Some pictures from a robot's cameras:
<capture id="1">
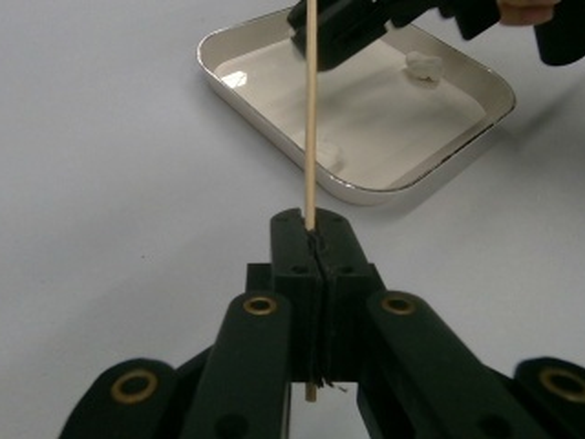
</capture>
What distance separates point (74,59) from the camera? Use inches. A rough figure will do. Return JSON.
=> {"value_in": 9}
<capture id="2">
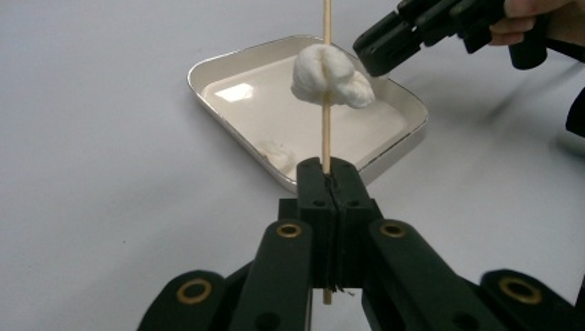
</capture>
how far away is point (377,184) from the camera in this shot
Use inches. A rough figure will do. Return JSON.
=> {"value_in": 8}
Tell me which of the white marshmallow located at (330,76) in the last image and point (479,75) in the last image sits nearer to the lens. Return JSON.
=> {"value": "white marshmallow located at (330,76) in the last image"}
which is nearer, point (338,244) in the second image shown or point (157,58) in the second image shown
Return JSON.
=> {"value": "point (338,244) in the second image shown"}
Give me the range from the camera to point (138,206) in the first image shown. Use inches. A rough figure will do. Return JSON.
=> {"value_in": 7}
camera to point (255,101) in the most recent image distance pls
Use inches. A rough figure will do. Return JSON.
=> {"value_in": 9}
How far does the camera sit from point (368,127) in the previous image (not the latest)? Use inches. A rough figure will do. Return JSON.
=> {"value_in": 9}
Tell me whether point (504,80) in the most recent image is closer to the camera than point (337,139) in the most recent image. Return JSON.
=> {"value": false}
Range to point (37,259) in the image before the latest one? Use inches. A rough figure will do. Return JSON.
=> {"value_in": 6}
